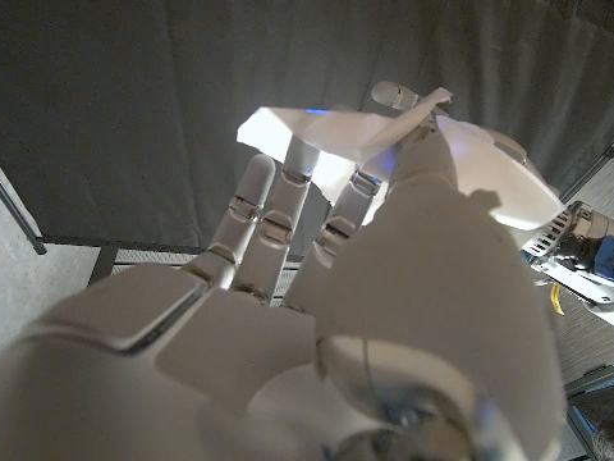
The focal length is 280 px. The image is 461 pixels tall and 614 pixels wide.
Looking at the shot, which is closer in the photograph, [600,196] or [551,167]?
[551,167]

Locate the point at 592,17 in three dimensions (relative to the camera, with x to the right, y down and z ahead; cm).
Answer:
(62.0, -42.6, 60.0)

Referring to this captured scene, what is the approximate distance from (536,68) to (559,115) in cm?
17.8

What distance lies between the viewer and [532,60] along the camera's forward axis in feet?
2.092

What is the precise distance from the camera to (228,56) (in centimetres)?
54.5

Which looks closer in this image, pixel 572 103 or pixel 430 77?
pixel 430 77

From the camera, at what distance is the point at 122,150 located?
0.658 meters

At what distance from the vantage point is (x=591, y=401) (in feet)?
5.416

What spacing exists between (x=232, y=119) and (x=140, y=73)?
0.173 m

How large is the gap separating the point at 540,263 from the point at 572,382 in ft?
7.716

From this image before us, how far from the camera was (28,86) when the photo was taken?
0.556 m

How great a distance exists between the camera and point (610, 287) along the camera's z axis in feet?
0.642

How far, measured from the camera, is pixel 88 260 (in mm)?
1418

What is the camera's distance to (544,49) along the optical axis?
62.5 centimetres

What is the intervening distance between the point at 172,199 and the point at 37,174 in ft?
0.896

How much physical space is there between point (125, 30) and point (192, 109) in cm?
14.6

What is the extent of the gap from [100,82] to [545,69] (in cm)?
95.8

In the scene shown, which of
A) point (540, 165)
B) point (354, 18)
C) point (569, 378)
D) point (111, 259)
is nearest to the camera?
point (354, 18)

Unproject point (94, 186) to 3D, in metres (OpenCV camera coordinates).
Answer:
(-0.508, -0.097, 0.714)

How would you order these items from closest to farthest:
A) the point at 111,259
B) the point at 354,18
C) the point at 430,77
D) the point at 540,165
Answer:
the point at 354,18 < the point at 430,77 < the point at 540,165 < the point at 111,259

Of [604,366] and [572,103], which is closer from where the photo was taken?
[572,103]

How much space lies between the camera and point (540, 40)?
613mm

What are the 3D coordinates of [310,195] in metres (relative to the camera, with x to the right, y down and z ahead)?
(0.011, -0.088, 0.785)
